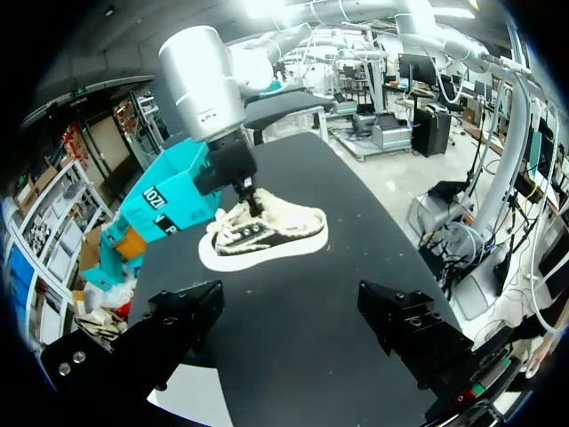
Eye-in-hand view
Which one is less deep in the scene, point (x=290, y=132) or point (x=361, y=163)?

point (x=361, y=163)

Which one is less deep in the scene, point (x=343, y=81) or point (x=317, y=92)?

point (x=343, y=81)

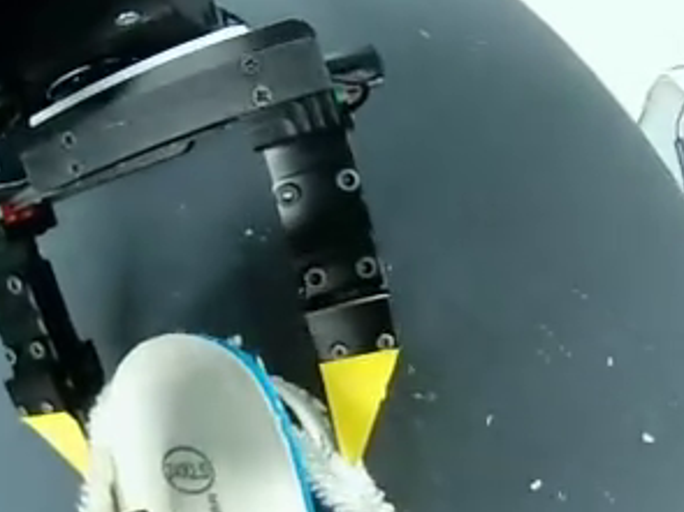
Which one is less deep in the scene, point (x=207, y=181) or point (x=434, y=415)?

point (x=434, y=415)

Which one is less deep in the scene, point (x=154, y=413) or point (x=86, y=228)?

point (x=154, y=413)

